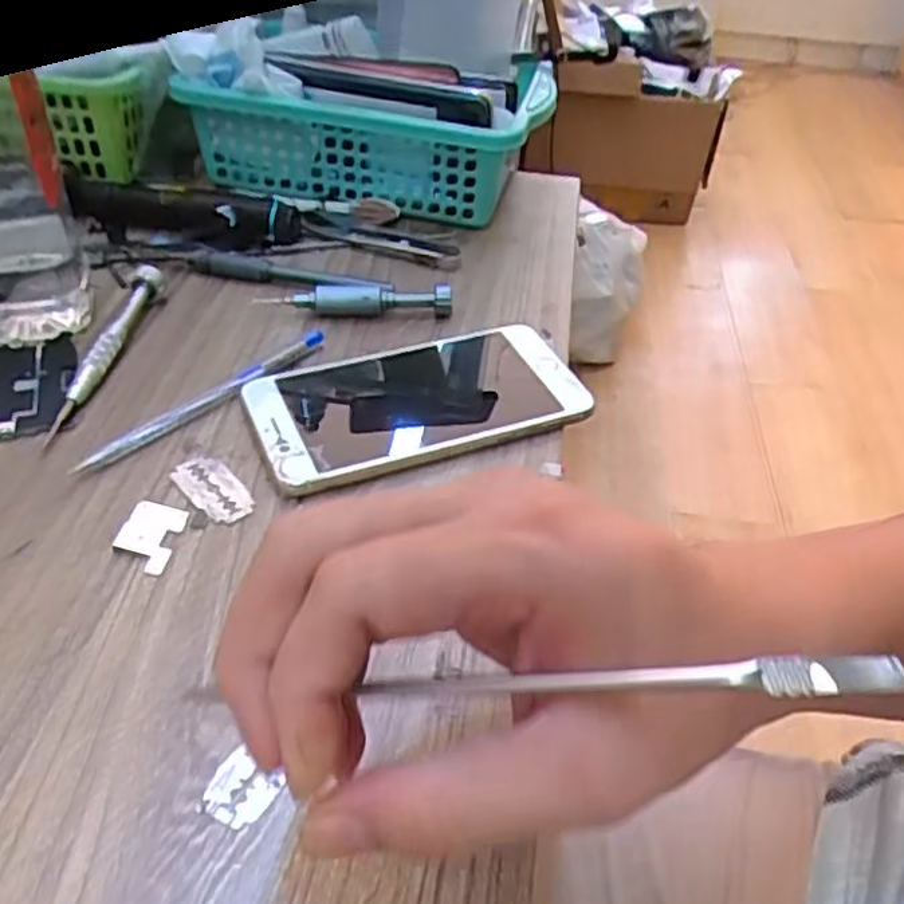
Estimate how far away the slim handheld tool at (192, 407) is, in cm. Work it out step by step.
Opposite edges: (74, 474), (324, 337)
Real size across the line of sight ≈ 13.4 cm
Size in pixels = sqrt((324 - 74)^2 + (474 - 337)^2) = 285 px
Focal length ≈ 840 px
Distance from the camera = focal length * real size / size in pixels = 840 * 13.4 / 285 = 39.5 cm
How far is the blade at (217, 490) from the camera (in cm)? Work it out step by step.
Opposite edges: (186, 460), (241, 519)
Real size across the line of sight ≈ 3.4 cm
Size in pixels = sqrt((241 - 186)^2 + (519 - 460)^2) = 81 px
Distance from the camera = focal length * real size / size in pixels = 840 * 3.4 / 81 = 35.3 cm
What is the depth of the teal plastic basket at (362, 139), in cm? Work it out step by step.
Opposite edges: (172, 99), (557, 87)
Real size across the line of sight ≈ 25.9 cm
Size in pixels = sqrt((557 - 172)^2 + (99 - 87)^2) = 385 px
Distance from the camera = focal length * real size / size in pixels = 840 * 25.9 / 385 = 56.5 cm
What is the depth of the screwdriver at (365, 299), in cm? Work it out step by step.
Opposite edges: (254, 301), (452, 301)
Real size across the line of sight ≈ 10.8 cm
Size in pixels = 452 - 254 = 198 px
Distance from the camera = focal length * real size / size in pixels = 840 * 10.8 / 198 = 45.8 cm
